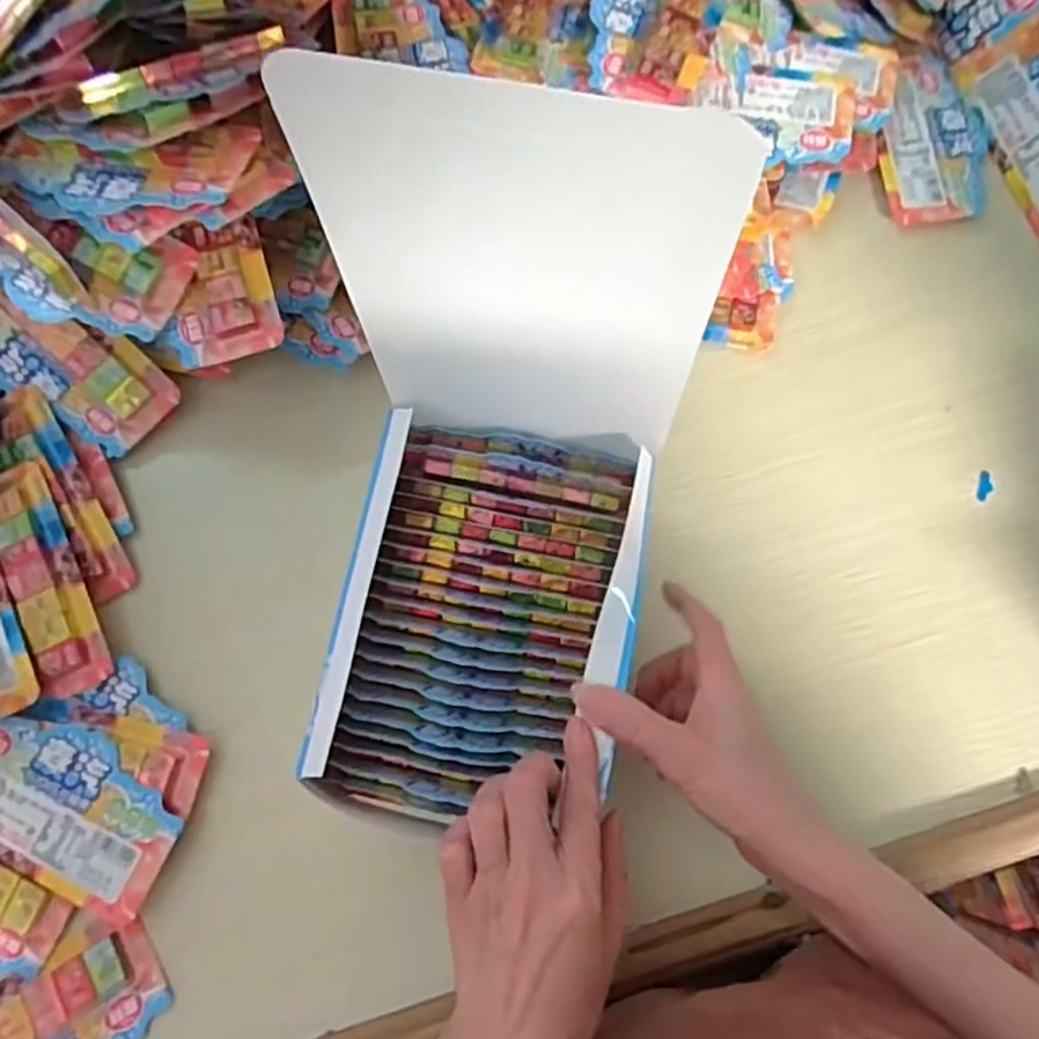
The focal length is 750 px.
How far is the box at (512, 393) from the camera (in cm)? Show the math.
Edge pixels: (444, 72), (444, 824)
True size ≈ 30.9 cm
Apparent size = 824 - 72 = 752 px
Depth = focal length * true size / apparent size = 750 * 30.9 / 752 = 30.8 cm
